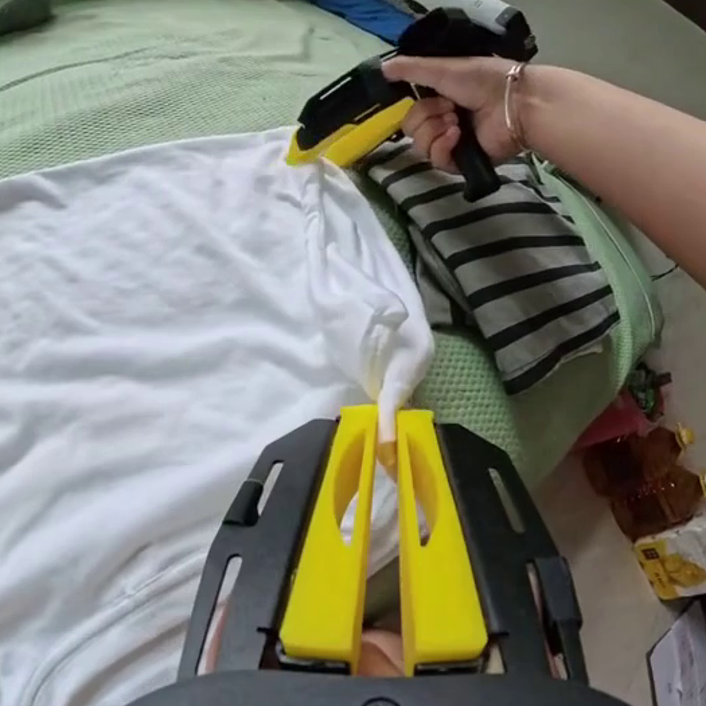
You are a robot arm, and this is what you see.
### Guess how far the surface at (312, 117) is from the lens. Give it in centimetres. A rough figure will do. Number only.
27

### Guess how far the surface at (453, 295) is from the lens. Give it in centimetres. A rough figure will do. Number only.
31

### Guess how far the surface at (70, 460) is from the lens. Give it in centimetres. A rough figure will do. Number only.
16

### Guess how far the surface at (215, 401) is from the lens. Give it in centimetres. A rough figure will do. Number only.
21

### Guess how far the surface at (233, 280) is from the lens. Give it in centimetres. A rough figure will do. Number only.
26

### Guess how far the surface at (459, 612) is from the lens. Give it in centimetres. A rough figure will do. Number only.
6

